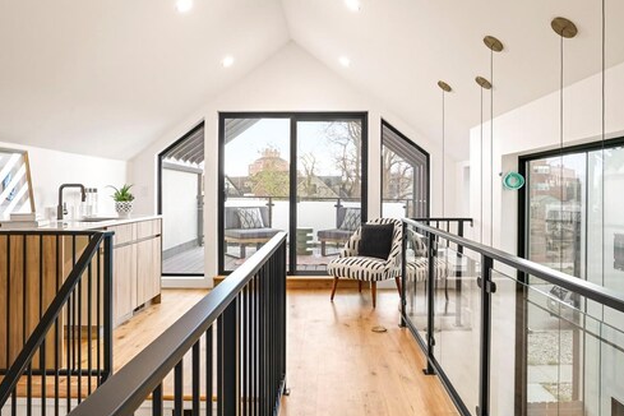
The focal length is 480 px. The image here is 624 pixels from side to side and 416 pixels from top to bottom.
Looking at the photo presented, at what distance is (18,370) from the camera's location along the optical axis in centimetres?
225

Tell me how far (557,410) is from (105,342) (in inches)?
92.8

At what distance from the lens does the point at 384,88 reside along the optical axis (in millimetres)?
5123

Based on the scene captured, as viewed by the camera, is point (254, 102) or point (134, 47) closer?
point (134, 47)

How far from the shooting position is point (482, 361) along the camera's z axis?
6.77 feet

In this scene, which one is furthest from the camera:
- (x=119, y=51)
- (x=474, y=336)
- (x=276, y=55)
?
(x=276, y=55)

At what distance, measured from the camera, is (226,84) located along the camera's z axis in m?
5.68

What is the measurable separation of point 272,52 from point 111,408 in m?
5.56

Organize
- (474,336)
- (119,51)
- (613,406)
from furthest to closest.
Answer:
(119,51)
(474,336)
(613,406)

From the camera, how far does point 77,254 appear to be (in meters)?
3.62

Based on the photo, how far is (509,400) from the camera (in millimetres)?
1928

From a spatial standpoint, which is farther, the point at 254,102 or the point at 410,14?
the point at 254,102

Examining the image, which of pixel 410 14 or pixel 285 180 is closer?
pixel 410 14

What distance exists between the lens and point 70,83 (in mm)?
3452

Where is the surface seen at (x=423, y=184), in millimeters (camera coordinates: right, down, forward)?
(1398, -303, 6041)

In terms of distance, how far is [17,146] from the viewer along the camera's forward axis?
3.71 metres

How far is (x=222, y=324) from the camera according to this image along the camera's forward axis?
1.18m

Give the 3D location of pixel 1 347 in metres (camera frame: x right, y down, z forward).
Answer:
(-2.03, 0.91, 3.15)

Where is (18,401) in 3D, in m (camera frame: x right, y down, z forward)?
(-1.83, 1.20, 3.01)

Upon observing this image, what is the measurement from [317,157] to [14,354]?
3.81 meters

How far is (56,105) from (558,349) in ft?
11.9

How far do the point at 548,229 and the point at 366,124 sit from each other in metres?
2.70

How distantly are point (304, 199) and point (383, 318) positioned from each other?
2013 millimetres
